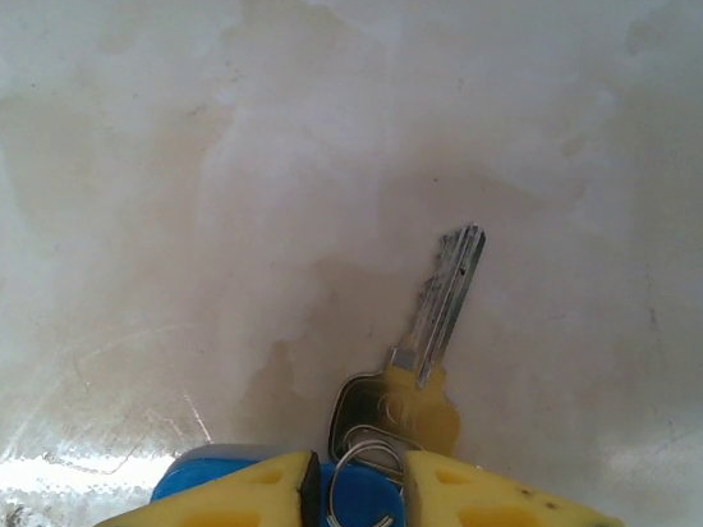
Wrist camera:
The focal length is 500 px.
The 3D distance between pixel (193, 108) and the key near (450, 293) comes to 5.8 centimeters.
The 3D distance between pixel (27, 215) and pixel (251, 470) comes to 6.1 centimeters.
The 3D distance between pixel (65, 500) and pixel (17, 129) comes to 7.0 centimeters.
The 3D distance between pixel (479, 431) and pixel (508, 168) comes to 5.1 centimeters.
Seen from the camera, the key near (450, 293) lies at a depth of 9.5 centimeters.
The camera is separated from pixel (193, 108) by 9.1 centimeters.
